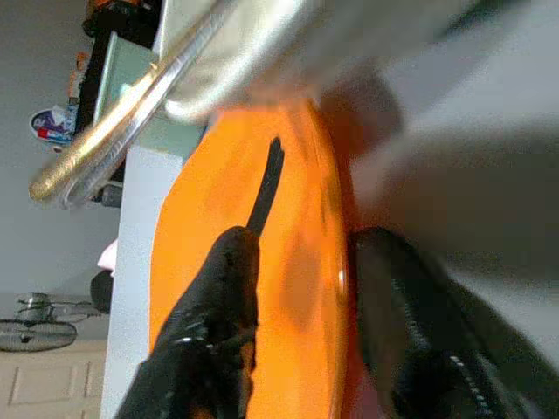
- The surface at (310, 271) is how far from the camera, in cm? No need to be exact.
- About 13 centimetres
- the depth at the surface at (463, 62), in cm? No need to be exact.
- About 8 centimetres
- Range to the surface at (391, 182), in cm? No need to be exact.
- About 10 centimetres
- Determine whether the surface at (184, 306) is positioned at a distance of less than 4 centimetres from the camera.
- No
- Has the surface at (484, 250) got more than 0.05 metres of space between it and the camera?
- Yes
